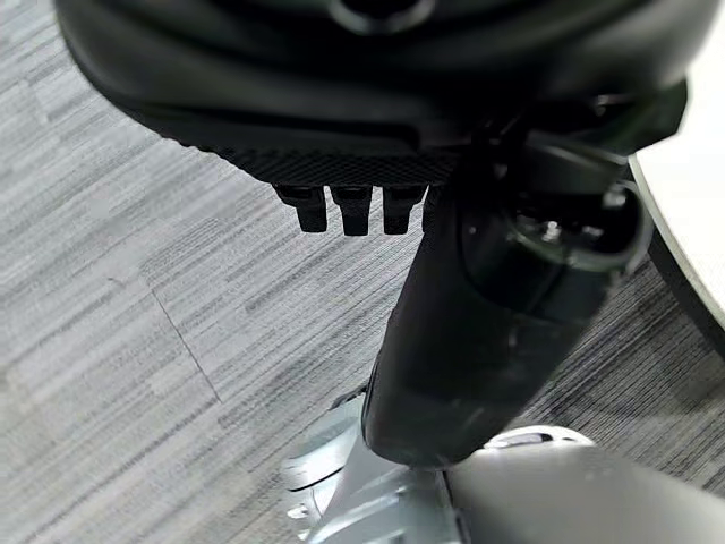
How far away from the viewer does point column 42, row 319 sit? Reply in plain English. Roughly 65 cm.
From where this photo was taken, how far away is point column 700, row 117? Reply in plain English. Roughly 27 cm from the viewpoint.
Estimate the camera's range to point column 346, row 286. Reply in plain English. Roughly 63 cm.
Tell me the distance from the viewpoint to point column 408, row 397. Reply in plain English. It's 7 cm away.
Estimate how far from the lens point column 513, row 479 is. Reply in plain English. The camera is 12 cm from point column 513, row 479.
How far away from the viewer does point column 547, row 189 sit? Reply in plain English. Roughly 5 cm from the viewpoint.
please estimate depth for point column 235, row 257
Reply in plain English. 65 cm from the camera.
